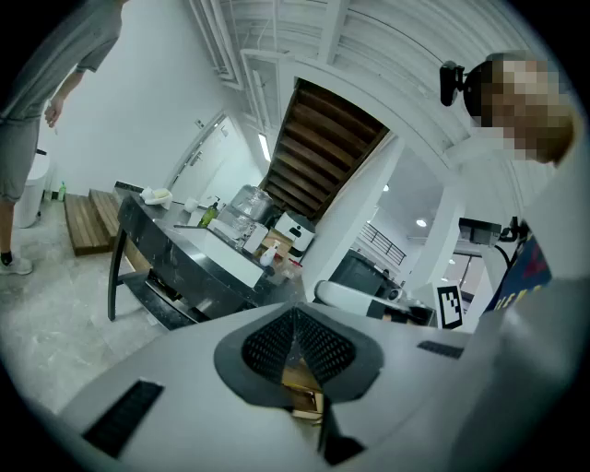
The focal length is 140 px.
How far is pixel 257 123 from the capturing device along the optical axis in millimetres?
2424

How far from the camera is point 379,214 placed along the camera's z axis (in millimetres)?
6449

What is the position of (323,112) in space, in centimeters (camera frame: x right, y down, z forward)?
(37.8, -165.2, 148.3)

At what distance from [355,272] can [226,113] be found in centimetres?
344.7

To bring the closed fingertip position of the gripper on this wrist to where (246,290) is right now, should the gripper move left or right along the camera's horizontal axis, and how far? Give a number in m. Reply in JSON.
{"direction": "left", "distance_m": 0.180}

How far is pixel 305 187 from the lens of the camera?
2463 mm

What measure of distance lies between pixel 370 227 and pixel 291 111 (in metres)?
6.61

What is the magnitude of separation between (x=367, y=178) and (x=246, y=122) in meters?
2.95

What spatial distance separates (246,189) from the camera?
1866 mm

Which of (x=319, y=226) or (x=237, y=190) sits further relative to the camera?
(x=237, y=190)

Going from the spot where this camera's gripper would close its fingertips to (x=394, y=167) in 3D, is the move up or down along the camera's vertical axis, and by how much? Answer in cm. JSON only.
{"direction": "up", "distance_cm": 73.2}

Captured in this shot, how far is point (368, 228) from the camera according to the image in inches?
261.35

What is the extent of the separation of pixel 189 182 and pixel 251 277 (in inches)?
116.81

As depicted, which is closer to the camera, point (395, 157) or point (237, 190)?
point (395, 157)

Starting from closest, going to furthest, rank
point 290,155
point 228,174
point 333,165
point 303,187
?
point 333,165, point 290,155, point 303,187, point 228,174

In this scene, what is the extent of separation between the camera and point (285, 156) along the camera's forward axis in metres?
2.22

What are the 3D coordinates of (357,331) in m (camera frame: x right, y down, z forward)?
(0.037, 0.058, 0.069)

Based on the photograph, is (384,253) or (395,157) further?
(384,253)

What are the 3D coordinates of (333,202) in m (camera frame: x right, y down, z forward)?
(0.777, -0.667, 2.722)

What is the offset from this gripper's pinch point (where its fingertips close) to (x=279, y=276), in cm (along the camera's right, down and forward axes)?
(-10.9, 22.2, 79.8)

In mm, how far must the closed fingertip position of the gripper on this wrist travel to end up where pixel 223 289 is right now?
397

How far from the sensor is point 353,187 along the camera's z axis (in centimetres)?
188.6

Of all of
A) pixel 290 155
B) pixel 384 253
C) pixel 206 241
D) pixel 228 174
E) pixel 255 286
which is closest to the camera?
pixel 255 286

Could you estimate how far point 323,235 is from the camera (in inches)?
72.14

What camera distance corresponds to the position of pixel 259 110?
6.484 ft

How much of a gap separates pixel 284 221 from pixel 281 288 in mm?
1190

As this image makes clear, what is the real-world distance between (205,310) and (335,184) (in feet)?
7.83
